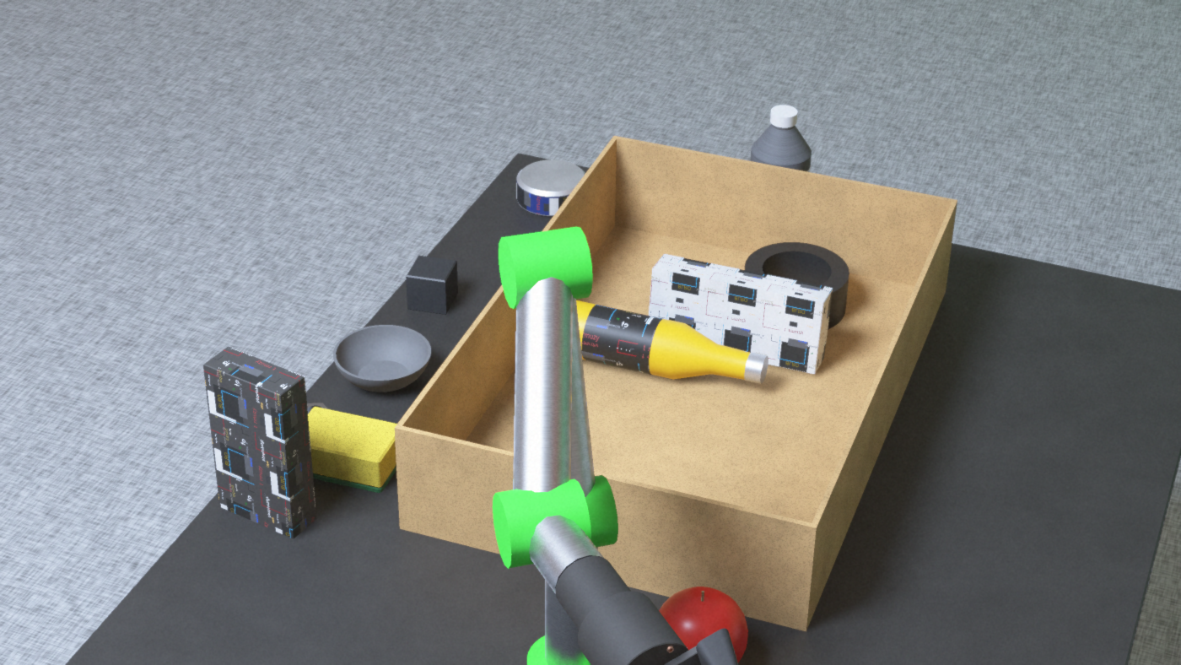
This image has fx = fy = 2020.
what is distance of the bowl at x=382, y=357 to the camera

~2.15 m

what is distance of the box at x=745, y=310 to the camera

~2.12 m

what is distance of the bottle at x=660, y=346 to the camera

~2.09 m

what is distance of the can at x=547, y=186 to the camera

~2.39 m

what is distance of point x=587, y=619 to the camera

~1.41 m

